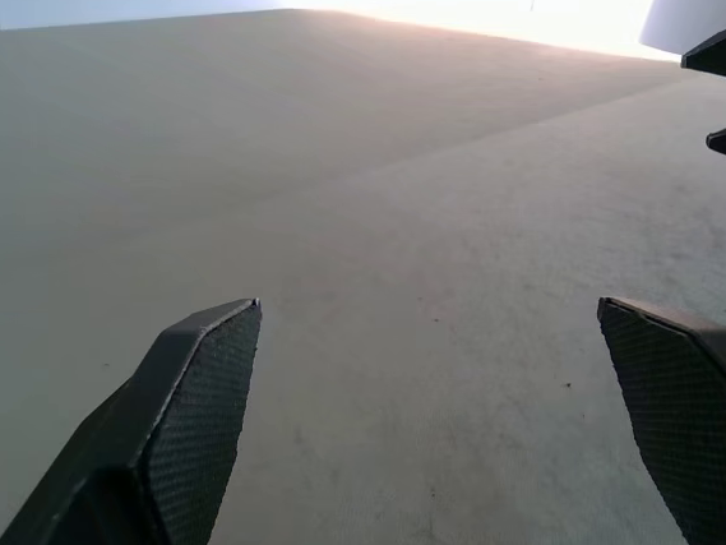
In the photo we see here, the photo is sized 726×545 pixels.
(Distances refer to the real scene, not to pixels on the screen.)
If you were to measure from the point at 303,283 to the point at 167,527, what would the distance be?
6.18 inches

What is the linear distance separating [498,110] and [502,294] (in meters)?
0.251

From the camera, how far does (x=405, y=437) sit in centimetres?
15.7

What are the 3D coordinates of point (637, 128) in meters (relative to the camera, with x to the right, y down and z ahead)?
(0.225, -0.119, 0.403)

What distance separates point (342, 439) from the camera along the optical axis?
155mm

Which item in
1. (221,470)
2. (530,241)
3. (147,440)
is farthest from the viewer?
(530,241)

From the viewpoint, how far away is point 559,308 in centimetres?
21.2

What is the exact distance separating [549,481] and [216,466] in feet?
0.353

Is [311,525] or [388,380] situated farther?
[388,380]

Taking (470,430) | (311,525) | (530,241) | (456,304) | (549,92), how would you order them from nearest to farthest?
1. (311,525)
2. (470,430)
3. (456,304)
4. (530,241)
5. (549,92)

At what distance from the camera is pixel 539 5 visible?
0.941m

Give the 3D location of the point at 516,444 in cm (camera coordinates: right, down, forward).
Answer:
(4.8, 5.4, 15.6)

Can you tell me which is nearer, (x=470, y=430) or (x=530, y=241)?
(x=470, y=430)

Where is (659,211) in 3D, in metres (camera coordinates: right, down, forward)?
(0.173, -0.036, 0.287)

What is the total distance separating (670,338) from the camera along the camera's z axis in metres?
0.077

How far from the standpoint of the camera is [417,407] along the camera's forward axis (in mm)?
166

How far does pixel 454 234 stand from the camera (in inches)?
10.02

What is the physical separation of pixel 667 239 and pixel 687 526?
228 mm

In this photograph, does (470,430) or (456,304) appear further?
(456,304)

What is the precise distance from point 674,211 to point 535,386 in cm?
18.2

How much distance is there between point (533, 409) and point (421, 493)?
0.051 metres

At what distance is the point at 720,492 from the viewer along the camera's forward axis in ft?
0.217

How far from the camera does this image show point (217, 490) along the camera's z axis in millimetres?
78
